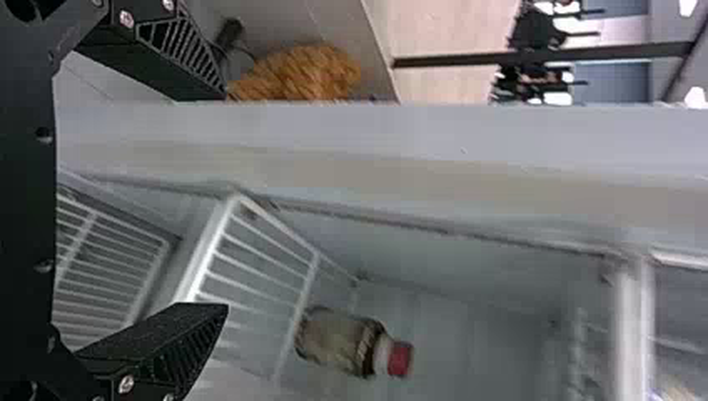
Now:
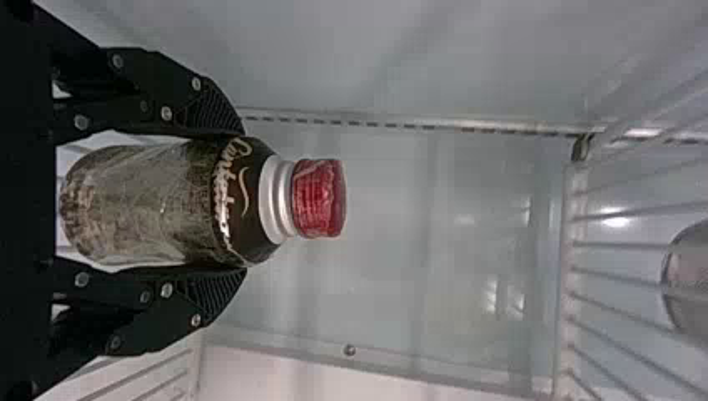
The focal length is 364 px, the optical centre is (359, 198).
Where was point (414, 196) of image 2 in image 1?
[461, 338]
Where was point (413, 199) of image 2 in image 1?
[460, 340]
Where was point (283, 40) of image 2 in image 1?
[404, 267]
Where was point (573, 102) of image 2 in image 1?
[538, 306]
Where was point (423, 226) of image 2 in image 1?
[464, 357]
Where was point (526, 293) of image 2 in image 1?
out of view
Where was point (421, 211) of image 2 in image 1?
[464, 348]
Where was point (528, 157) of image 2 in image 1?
[529, 327]
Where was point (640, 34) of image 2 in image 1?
[541, 293]
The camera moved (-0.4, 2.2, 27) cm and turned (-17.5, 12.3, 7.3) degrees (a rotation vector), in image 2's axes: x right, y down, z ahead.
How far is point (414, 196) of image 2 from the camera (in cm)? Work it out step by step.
Same point in image 1: (461, 338)
Lens distortion: small
With the camera's turn undone = (461, 338) rotated by (17.5, -12.3, -7.3) degrees = (385, 210)
Disparity in x = 385 − 414 = -29 px
Pixels from centre = 385 − 359 = 26 px
Depth = (focal length × move right − pixels from centre × move ahead) ÷ disparity = (364 × (-0.4) − 26 × 27) ÷ (-29) = (-145.6 − 702) ÷ (-29) = -847.6 ÷ (-29) = 29.2 cm
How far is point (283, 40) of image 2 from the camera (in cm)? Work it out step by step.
Same point in image 1: (404, 267)
Lens distortion: small
With the camera's turn undone = (404, 267) rotated by (17.5, -12.3, -7.3) degrees = (326, 153)
Disparity in y = 153 − 40 = 113 px
Pixels from centre = 153 − 198 = -45 px
Depth = (focal length × move down − pixels from centre × move ahead) ÷ disparity = (364 × 2.2 − (-45) × 27) ÷ 113 = (800.8 − (-1215)) ÷ 113 = 2015.8 ÷ 113 = 17.8 cm
